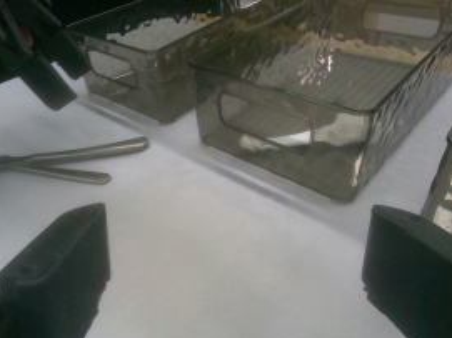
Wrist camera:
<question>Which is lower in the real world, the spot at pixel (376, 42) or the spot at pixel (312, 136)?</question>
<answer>The spot at pixel (376, 42) is lower.</answer>
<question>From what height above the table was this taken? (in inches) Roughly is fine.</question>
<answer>It's 8 inches up.</answer>
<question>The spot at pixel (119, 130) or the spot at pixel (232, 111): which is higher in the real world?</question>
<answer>The spot at pixel (232, 111) is higher.</answer>
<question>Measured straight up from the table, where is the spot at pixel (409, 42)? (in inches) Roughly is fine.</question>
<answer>It's 1 inch up.</answer>
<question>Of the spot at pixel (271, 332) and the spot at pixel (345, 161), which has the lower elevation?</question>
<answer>The spot at pixel (271, 332) is lower.</answer>
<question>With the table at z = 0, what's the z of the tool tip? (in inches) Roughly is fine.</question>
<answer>The drop is 4 inches.</answer>
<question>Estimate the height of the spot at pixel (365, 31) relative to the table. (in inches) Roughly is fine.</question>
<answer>Its height is 1 inch.</answer>
